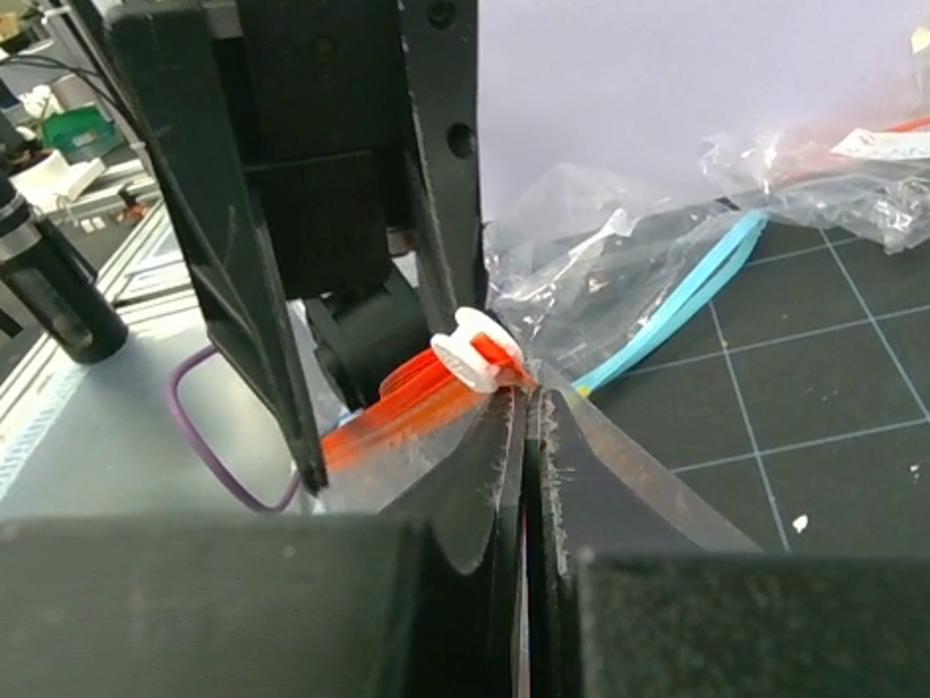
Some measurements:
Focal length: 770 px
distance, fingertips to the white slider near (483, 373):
1.2 cm
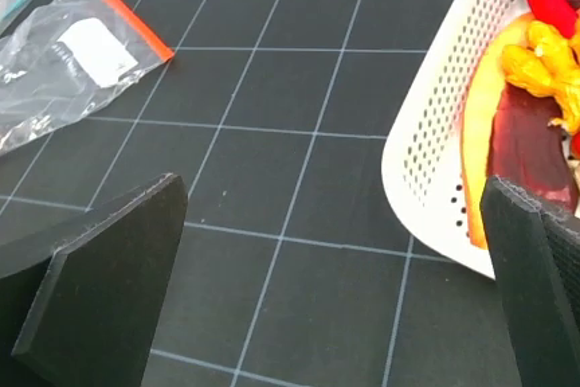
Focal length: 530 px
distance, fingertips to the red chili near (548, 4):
36.5 cm
